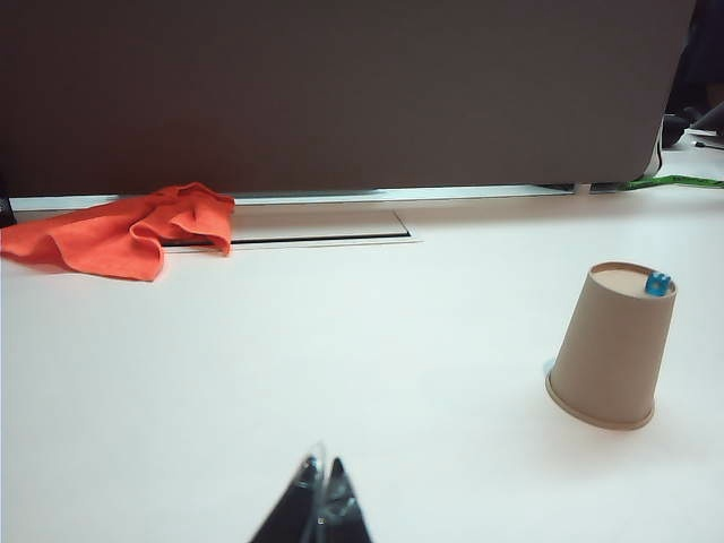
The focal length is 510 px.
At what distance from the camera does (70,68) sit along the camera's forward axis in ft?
1.883

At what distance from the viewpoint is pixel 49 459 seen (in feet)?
0.984

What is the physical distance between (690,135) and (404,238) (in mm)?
1022

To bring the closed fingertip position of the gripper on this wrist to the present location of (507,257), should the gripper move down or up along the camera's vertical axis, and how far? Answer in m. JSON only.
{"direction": "up", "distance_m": 0.055}

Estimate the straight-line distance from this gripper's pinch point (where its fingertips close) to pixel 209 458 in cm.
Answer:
23.8

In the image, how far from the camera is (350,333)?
43.1 cm

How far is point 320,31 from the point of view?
0.604 metres

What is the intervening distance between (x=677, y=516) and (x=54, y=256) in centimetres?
56.0

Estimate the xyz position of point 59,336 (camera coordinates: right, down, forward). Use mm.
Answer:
(-249, 51, 412)

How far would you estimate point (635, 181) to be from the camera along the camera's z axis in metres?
0.847

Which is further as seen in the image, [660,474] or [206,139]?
[206,139]

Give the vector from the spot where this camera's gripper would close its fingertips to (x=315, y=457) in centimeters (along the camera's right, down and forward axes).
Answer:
(-2.5, 7.3, 21.4)

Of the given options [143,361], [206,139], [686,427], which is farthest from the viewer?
[206,139]

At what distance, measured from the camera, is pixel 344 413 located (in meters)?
0.343

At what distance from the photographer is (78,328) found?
1.383 ft

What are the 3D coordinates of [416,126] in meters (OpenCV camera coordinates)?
(0.060, -0.196, 0.685)

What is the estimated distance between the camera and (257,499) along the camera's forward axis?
281 millimetres

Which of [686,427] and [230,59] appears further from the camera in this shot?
[230,59]

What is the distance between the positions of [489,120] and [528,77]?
0.236ft

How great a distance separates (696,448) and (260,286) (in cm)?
37.0

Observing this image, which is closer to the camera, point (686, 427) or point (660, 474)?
point (660, 474)

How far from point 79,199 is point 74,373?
370 millimetres

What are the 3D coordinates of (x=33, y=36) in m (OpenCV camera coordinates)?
(-0.364, -0.254, 0.551)

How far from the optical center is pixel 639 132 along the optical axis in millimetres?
756

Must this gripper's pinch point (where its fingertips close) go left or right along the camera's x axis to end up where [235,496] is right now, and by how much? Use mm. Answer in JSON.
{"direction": "left", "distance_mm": 65}

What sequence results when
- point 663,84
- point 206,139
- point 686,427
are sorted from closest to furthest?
point 686,427, point 206,139, point 663,84

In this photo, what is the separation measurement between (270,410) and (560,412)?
0.197 metres
